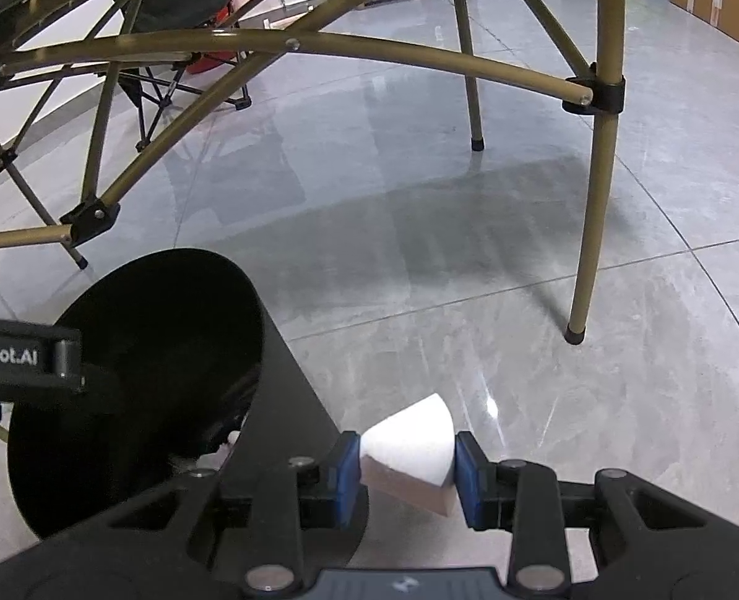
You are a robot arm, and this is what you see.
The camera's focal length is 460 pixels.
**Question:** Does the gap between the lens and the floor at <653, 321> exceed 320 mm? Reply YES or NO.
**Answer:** YES

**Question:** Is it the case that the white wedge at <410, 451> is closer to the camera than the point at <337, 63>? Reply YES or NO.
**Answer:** YES

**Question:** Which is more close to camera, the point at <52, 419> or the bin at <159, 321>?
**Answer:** The point at <52, 419>

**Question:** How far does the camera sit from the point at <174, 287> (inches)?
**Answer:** Approx. 13.2 in

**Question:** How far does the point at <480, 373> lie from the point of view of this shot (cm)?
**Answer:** Approx. 50.4 cm

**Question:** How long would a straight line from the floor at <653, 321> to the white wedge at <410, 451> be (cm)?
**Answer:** Approx. 49.1 cm

